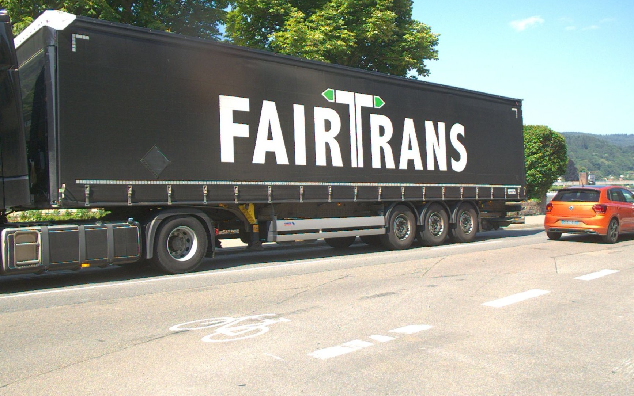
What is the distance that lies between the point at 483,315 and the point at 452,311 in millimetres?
385

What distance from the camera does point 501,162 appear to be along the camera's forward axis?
17.0 m

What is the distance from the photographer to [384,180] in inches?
535

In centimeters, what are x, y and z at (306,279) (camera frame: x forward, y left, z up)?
(940, 16, -124)

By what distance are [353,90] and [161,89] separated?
15.5ft

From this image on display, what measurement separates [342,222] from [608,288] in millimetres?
5733

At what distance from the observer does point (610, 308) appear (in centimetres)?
740

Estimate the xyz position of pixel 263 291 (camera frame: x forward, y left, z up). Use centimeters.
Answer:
(844, 76, -128)

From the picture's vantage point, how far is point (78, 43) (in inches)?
364

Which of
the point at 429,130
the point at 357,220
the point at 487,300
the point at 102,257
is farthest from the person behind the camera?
the point at 429,130

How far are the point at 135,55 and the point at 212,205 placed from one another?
2.93 m

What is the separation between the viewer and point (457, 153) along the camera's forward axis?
51.1 ft

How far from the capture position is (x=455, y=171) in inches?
609

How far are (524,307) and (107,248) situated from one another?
631 centimetres

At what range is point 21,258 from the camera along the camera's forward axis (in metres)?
8.65

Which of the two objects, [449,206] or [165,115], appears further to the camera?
[449,206]

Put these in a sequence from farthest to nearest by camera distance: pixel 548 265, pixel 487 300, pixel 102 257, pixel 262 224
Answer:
pixel 262 224 > pixel 548 265 > pixel 102 257 > pixel 487 300

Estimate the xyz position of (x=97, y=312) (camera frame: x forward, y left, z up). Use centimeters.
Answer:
(708, 263, -130)

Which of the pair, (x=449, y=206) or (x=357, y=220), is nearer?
(x=357, y=220)

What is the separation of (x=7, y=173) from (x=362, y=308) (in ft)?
17.8

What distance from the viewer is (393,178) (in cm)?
1410

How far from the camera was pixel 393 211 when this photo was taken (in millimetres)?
13973

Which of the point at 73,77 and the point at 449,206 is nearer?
the point at 73,77
